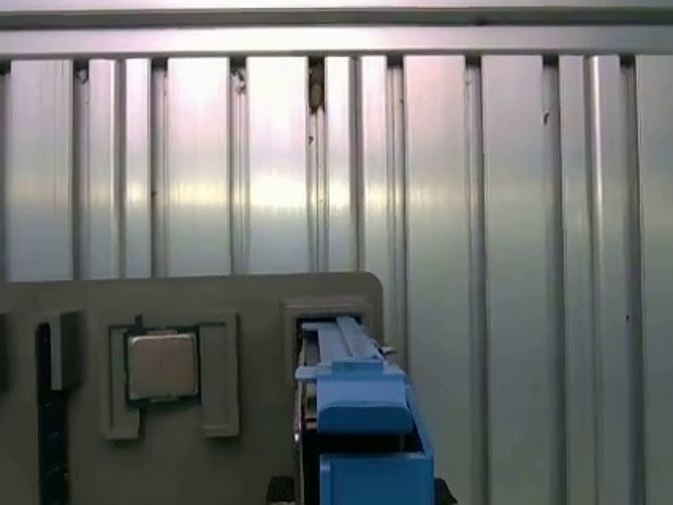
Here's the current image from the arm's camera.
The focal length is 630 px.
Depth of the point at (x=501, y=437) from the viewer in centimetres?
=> 31.8 cm
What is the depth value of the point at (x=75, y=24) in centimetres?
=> 32.0 cm
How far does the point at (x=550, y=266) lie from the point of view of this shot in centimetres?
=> 32.4 cm
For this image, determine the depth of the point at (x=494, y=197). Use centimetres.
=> 32.4 cm
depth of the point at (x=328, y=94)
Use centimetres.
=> 32.1 cm
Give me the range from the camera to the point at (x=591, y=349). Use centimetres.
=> 32.3 cm
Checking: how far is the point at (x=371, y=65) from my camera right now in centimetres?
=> 32.3 cm
